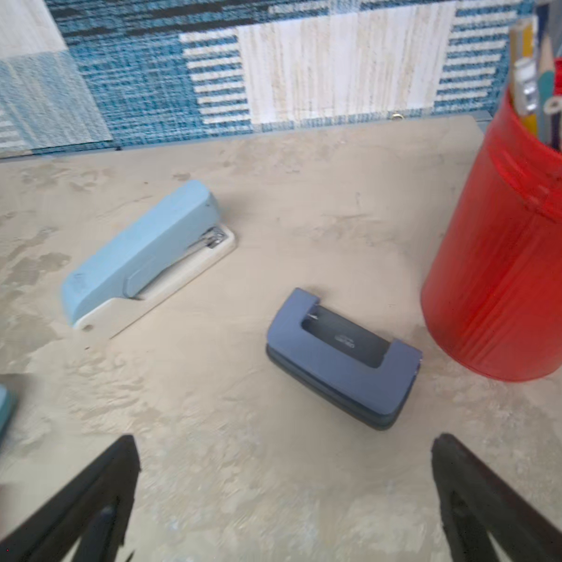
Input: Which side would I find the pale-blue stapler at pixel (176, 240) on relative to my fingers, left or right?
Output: Left.
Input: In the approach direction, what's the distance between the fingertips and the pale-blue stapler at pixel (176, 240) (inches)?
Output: About 7.5 in.
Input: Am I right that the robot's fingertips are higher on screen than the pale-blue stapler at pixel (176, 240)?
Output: No.
